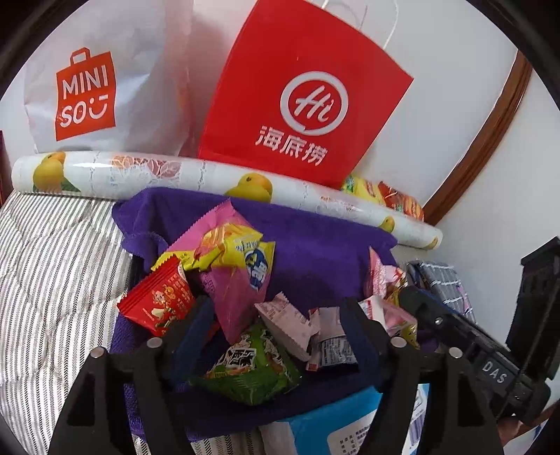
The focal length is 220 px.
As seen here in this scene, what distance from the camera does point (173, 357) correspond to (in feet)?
0.212

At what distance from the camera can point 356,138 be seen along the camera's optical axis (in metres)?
0.259

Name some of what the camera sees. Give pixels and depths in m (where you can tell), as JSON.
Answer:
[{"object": "bed", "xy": [53, 263]}, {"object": "purple cloth", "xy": [314, 245], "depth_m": 0.279}, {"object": "red bag", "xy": [300, 91], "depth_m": 0.198}]

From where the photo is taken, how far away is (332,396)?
0.389 ft

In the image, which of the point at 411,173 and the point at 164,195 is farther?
the point at 411,173

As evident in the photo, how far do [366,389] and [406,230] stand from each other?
0.345 meters

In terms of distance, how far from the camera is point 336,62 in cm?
17.1

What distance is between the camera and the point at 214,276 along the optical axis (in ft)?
0.477

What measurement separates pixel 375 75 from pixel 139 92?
0.872ft

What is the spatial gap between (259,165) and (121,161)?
17.3cm

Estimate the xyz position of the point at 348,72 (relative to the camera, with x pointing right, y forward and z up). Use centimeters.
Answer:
(8.4, 18.1, 19.8)

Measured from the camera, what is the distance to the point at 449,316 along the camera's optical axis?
0.102 metres

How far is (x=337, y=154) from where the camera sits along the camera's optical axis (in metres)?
0.275

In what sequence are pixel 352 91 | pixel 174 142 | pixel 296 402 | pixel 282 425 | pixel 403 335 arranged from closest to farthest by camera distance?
pixel 282 425 → pixel 296 402 → pixel 403 335 → pixel 352 91 → pixel 174 142

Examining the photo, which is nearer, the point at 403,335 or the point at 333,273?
the point at 403,335

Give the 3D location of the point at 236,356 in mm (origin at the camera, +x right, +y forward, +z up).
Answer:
(-24, 116, -69)

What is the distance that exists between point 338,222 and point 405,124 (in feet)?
1.052

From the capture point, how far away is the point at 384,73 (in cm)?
18.1
